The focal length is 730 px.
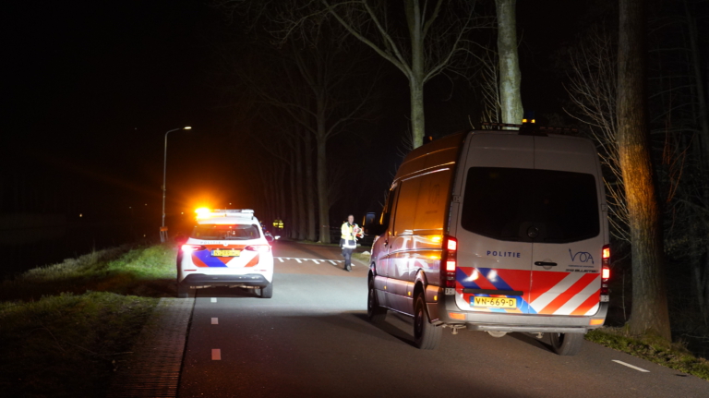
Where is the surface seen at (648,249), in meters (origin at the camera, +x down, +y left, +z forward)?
(0.79, -4.59, 11.41)

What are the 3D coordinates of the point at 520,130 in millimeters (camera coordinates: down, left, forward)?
(-829, -2011, 8867)

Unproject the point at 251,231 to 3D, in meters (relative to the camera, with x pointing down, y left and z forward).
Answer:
(0.65, 2.07, 14.69)

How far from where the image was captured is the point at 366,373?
7.97m

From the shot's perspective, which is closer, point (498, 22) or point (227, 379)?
point (227, 379)

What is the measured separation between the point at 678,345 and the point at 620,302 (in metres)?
15.6

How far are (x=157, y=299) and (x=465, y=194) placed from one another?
25.6 feet

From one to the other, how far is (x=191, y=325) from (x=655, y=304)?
7.11 meters

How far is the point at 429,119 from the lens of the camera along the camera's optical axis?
38.8m

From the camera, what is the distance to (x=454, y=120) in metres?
36.0

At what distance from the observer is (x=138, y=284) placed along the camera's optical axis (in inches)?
665

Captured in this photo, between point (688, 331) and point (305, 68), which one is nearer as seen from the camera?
point (688, 331)

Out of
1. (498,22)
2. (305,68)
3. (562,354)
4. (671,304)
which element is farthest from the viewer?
(305,68)

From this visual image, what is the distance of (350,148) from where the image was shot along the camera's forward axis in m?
55.4

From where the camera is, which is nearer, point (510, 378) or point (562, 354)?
point (510, 378)

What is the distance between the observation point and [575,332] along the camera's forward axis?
8.79 metres

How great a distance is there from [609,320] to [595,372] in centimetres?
1370

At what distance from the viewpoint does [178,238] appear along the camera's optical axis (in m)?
14.5

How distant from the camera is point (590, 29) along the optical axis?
20.1 m

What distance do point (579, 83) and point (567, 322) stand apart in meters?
7.94

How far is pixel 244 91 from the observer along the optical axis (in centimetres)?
3662

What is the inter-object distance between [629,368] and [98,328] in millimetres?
7148

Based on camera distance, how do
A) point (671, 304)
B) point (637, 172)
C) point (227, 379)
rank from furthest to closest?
point (671, 304)
point (637, 172)
point (227, 379)
